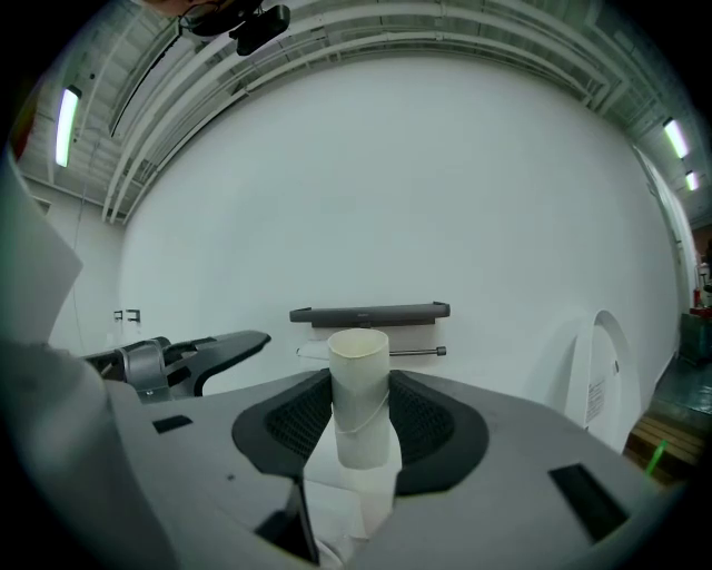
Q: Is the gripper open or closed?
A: Closed around an object
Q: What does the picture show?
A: A fisheye view shows a grey gripper with black pads around a pale cylinder, in front of a large white surface, with pipes and lights on the ceiling.
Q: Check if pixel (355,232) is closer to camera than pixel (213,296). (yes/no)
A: Yes.
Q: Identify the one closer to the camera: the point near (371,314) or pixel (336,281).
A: The point near (371,314).
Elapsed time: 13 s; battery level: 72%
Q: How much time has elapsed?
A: 13 seconds have elapsed.
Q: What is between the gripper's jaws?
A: It is a pale, off-white cylinder.
